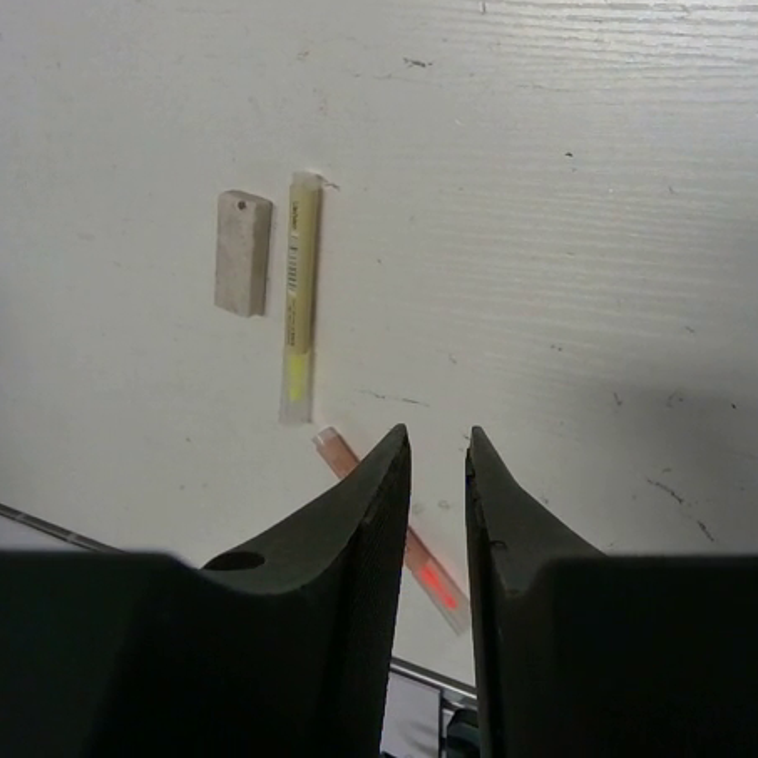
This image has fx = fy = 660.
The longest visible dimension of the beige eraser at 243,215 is 6 centimetres.
